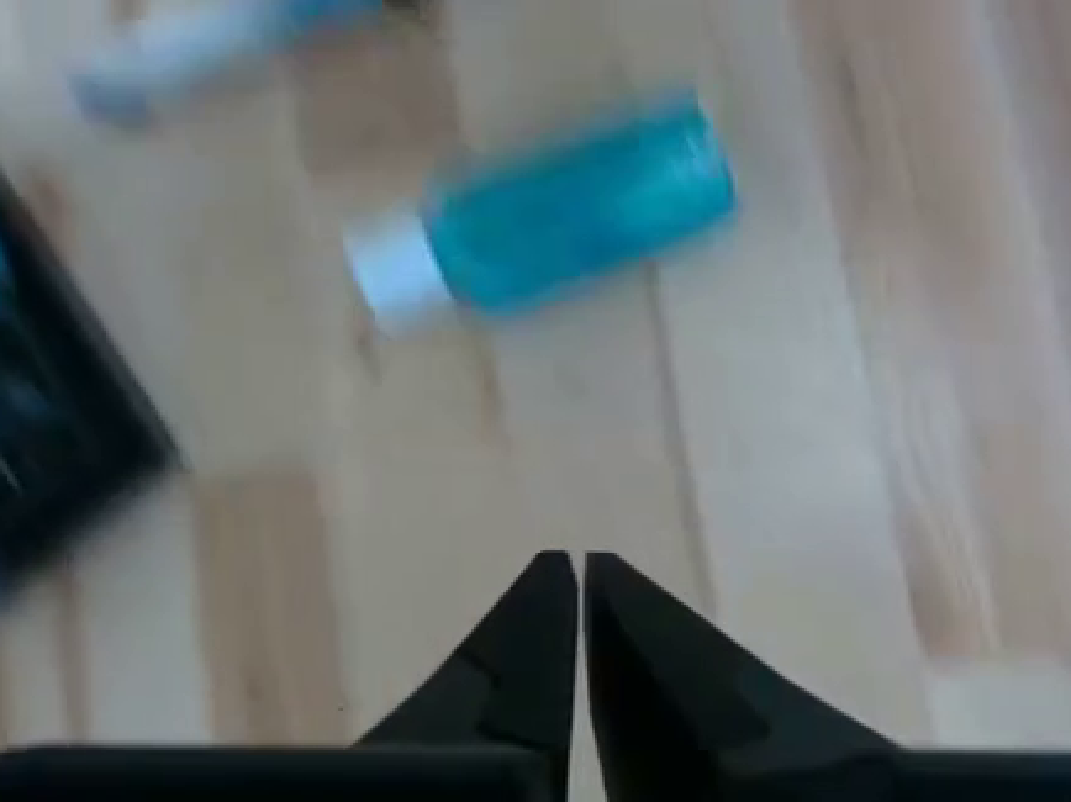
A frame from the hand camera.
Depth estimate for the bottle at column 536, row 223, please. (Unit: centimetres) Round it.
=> 19
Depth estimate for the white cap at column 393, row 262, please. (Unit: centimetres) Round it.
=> 19
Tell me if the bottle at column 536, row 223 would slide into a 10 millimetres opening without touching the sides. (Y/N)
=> N
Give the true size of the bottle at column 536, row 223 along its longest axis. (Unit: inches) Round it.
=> 4
